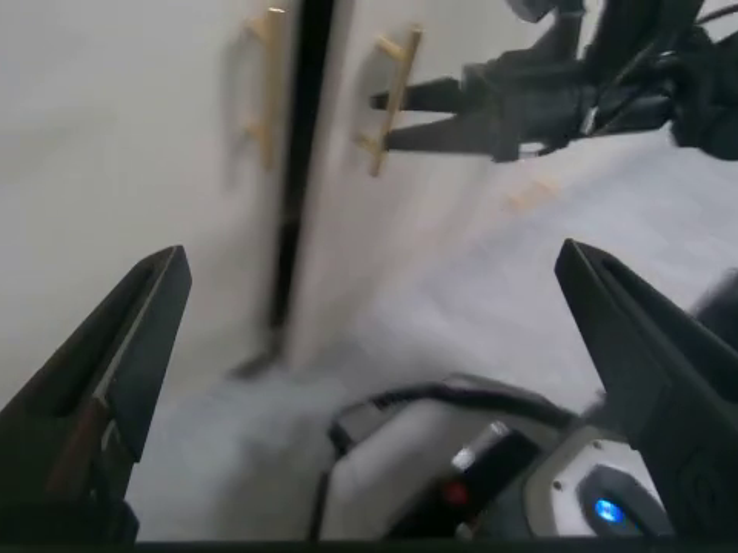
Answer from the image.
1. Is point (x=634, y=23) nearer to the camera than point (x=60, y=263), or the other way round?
point (x=634, y=23)
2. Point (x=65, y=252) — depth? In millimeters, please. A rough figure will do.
388
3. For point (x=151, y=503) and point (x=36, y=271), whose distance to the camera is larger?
point (x=151, y=503)
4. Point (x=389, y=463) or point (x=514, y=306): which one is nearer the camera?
point (x=389, y=463)
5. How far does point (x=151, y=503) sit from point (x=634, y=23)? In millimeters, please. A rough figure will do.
795
